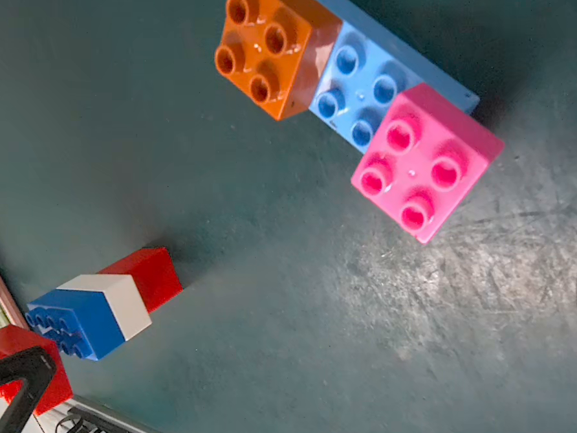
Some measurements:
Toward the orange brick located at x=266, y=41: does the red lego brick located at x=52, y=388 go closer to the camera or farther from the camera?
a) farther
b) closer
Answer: b) closer
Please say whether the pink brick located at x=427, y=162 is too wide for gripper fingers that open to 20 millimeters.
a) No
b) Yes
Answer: b) Yes
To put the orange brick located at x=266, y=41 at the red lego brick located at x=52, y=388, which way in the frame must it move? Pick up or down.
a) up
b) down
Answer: b) down
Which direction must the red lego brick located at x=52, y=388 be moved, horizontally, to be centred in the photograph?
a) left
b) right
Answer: b) right
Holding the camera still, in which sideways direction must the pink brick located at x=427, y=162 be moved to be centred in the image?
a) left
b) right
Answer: a) left
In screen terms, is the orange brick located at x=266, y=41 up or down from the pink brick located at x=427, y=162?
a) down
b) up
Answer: b) up
